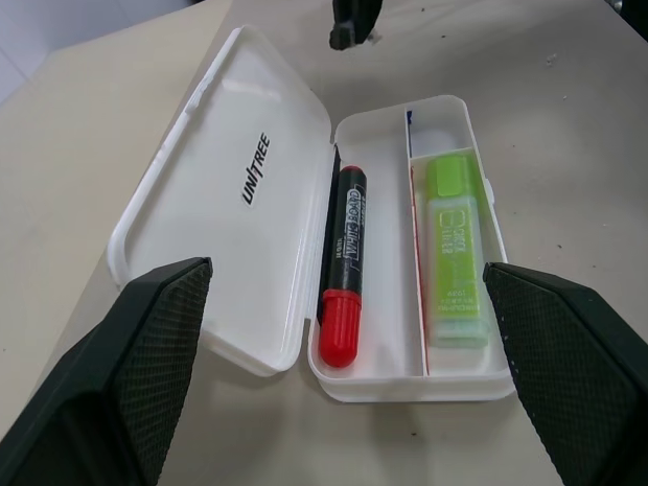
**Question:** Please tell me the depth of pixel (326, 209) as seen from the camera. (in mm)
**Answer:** Approximately 229 millimetres.

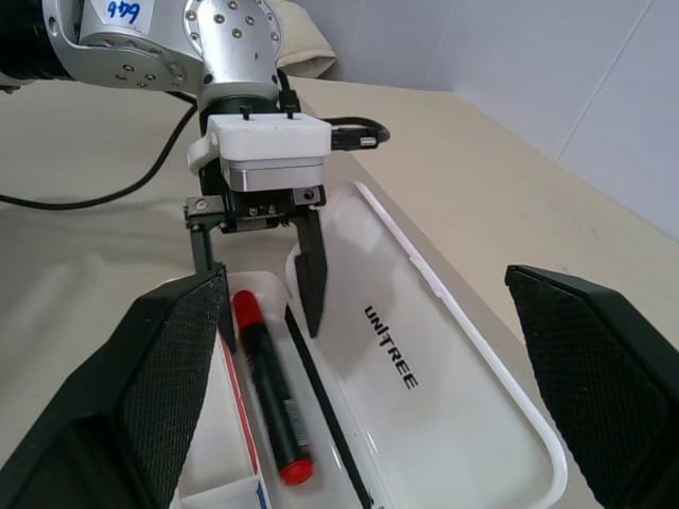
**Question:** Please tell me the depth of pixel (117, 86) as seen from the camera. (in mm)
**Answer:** Approximately 245 millimetres.

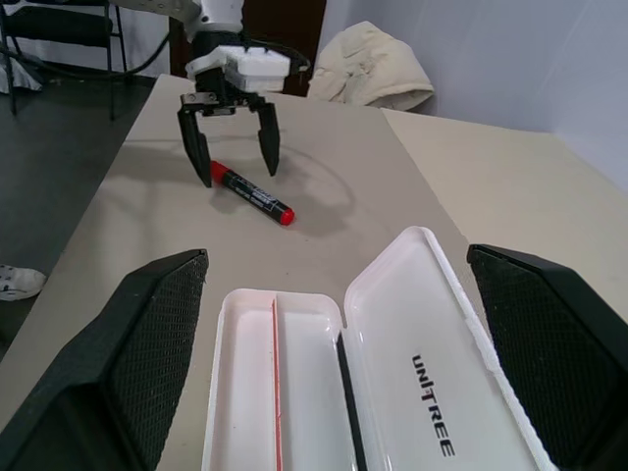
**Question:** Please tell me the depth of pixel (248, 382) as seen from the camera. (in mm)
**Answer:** Approximately 239 millimetres.

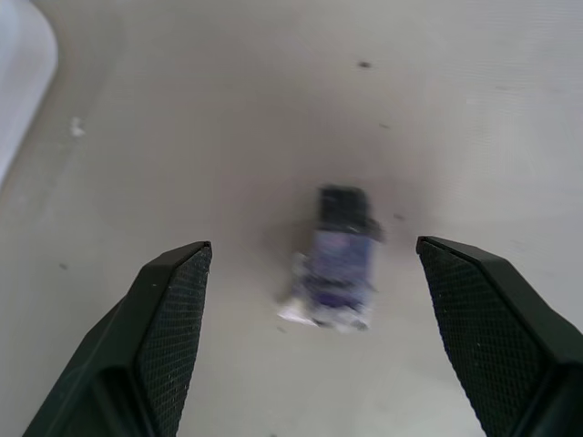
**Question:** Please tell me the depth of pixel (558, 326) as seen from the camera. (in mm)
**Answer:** Approximately 61 millimetres.

